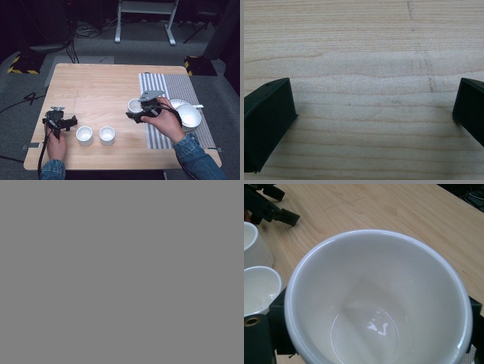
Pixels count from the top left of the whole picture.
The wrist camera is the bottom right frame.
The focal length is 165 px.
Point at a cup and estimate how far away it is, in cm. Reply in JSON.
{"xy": [379, 299], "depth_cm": 11.2}
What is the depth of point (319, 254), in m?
0.083
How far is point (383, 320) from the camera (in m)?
0.109
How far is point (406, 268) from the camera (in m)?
0.092
